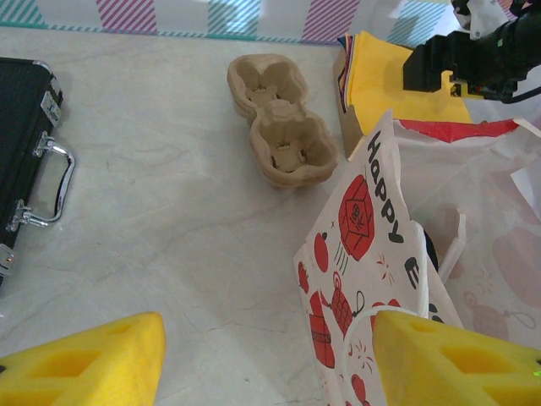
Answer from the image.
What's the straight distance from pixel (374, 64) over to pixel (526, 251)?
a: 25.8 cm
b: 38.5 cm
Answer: b
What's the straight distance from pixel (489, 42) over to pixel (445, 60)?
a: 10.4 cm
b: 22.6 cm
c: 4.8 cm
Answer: c
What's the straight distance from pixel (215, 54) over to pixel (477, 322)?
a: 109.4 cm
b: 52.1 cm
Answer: b
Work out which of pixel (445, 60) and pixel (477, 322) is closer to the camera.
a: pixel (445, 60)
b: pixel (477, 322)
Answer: b
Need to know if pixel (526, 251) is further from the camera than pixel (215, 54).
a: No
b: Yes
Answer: a
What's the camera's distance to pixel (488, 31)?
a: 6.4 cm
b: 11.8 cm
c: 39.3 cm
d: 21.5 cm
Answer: c
